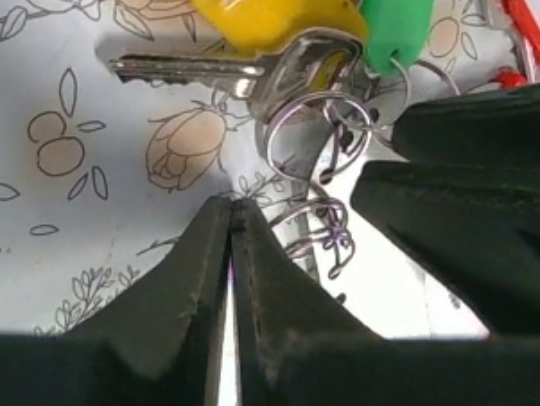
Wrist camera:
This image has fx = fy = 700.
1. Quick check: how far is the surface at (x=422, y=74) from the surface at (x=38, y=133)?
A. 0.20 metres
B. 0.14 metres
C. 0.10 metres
C
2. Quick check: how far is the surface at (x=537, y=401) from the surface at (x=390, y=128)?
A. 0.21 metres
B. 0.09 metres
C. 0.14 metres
C
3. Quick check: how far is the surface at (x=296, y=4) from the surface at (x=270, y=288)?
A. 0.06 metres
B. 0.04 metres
A
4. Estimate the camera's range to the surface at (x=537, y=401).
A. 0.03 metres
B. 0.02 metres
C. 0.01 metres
A
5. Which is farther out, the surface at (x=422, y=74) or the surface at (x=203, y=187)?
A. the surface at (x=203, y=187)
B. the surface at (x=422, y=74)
B
